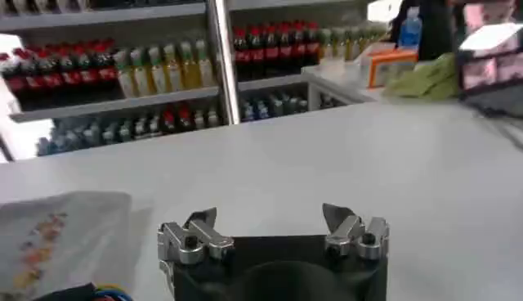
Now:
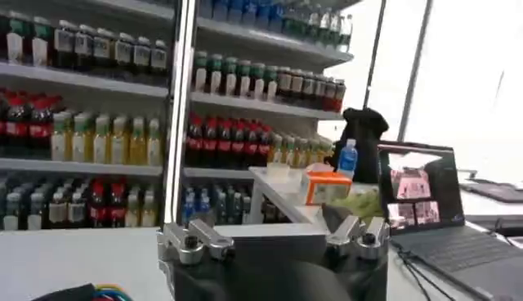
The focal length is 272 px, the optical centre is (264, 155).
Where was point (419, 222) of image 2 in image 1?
[502, 78]
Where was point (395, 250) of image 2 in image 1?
[473, 109]
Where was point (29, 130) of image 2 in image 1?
[99, 74]
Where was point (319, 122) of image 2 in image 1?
[370, 5]
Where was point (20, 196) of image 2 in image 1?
[112, 134]
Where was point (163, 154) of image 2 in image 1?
[215, 73]
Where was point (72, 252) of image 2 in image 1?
[176, 148]
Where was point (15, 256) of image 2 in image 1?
[138, 155]
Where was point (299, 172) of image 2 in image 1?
[355, 63]
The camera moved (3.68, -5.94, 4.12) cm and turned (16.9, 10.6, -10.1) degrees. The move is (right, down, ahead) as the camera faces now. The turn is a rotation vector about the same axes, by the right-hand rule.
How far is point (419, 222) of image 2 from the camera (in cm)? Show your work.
Same point in image 1: (502, 78)
Lens distortion: small
Corrected for the turn = (502, 78) rotated by (-16.9, -10.6, 10.1) degrees = (424, 197)
Parallax in y = 197 - 222 = -25 px
Pixels from centre = 197 - 155 = 42 px
Depth = (focal length × move down - pixels from centre × move ahead) / parallax = (272 × (-5.94) - 42 × 4.12) / (-25) = (-1615.68 - 173.04) / (-25) = -1788.72 / (-25) = 71.5 cm
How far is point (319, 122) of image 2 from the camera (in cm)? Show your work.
Same point in image 1: (370, 5)
Lens distortion: small
Corrected for the turn = (370, 5) rotated by (-16.9, -10.6, 10.1) degrees = (322, 115)
Parallax in y = 115 - 122 = -7 px, too small to triangulate
Depth ≈ 188.5 cm
